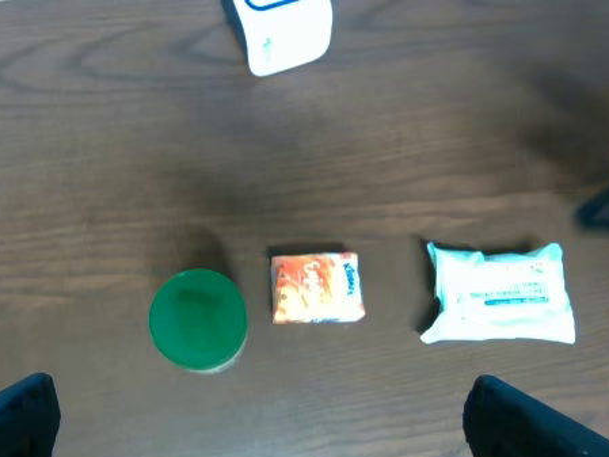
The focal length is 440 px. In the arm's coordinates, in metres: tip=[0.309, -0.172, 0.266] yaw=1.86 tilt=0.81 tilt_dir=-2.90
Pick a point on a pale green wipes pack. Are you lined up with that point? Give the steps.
Pale green wipes pack: pixel (501, 290)
Where the gripper would land, going straight down: (240, 403)
Error right in the picture ≈ 0.212 m
Error up in the picture ≈ 0.088 m
Picture right, in the arm's axes = (cos(yaw), sin(yaw)) = (cos(1.86), sin(1.86)) = (-0.285, 0.958)
Picture up, in the arm's axes = (-sin(yaw), cos(yaw)) = (-0.958, -0.285)
Move = error right × picture right + error up × picture up = 0.212 × (-0.285, 0.958) + 0.088 × (-0.958, -0.285) = (-0.145, 0.178) m
Target = tip + move = (0.309, -0.172) + (-0.145, 0.178) = (0.164, 0.006) m
Length of the move = √((-0.145)² + 0.178²) = 0.230 m
Lined up (within 0.02 m)? 0.230 ≥ 0.02, so no
